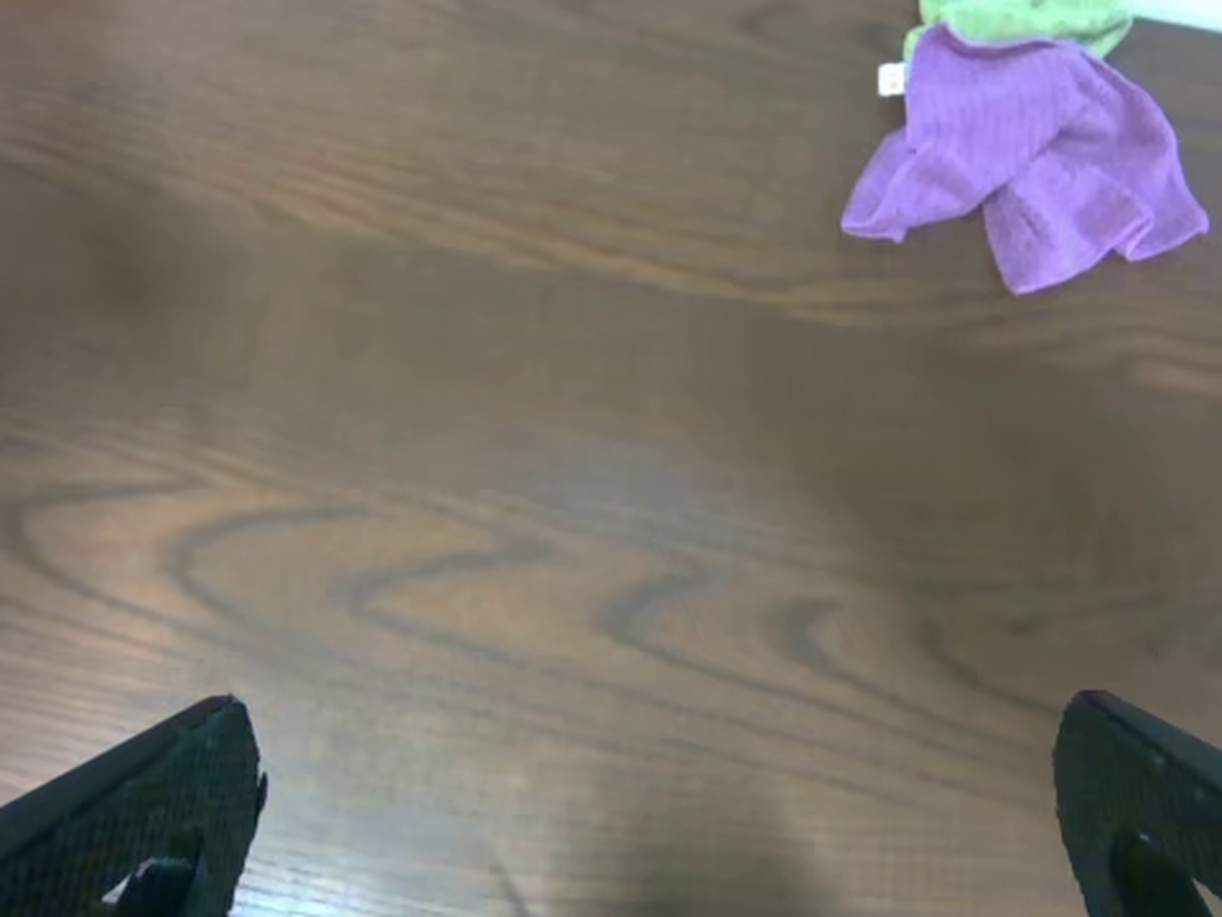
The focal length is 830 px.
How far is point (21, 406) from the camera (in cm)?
46.5
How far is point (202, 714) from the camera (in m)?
0.084
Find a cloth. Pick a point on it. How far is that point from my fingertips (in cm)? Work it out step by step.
Where the fingertips would meet: at (642, 758), depth ≈ 9.5 cm
Cloth: at (1034, 138), depth ≈ 53.6 cm
Ahead = object depth - fingertip depth = 53.6 - 9.5 = 44.1 cm
Right of the fingertips ≈ 25.5 cm
Down from the fingertips ≈ -24.1 cm
Total distance = √(ahead² + right² + down²) = √(44.1² + 25.5² + (-24.1)²) = 56.4 cm
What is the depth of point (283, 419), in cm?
47.3
